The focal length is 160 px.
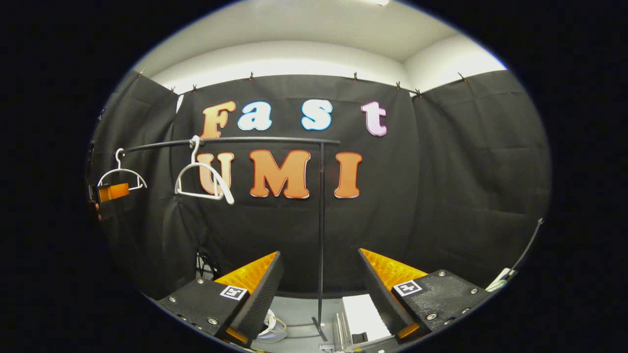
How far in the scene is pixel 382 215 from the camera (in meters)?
1.043

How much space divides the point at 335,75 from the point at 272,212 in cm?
132.5

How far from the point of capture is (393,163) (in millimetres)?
1027

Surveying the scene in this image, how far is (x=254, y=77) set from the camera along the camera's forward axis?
91.7cm

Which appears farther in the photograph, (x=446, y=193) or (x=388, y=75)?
(x=388, y=75)

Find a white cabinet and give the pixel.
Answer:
(360,318)

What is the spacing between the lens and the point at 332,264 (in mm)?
1067

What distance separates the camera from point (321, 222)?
538 millimetres

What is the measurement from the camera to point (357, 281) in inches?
43.32

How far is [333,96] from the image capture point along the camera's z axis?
978 millimetres

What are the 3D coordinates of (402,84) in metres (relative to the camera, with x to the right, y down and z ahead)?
(0.903, -1.121, 1.122)

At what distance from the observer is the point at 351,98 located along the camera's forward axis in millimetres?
983

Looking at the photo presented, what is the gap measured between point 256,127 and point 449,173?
1.418 m

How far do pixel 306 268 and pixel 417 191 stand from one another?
3.678 ft

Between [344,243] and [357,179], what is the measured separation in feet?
1.779

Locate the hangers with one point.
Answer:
(121, 177)

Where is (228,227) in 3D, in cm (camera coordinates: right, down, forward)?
(-66.4, 41.3, 101.3)
